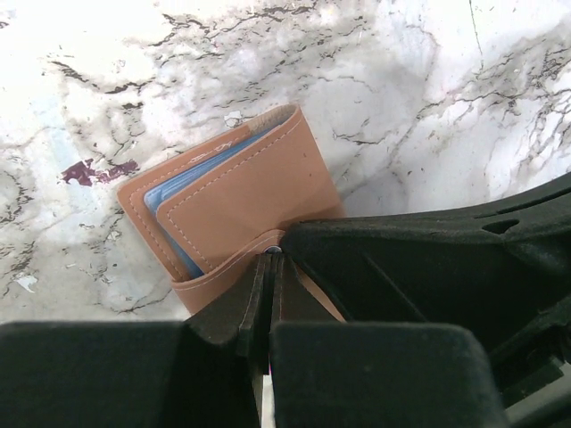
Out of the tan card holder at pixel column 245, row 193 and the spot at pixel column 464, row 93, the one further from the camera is the spot at pixel column 464, row 93.
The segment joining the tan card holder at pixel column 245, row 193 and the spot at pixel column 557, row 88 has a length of 0.201 m.
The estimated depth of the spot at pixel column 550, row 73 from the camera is 0.199 m.
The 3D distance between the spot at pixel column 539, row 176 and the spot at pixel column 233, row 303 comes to 0.232 m.
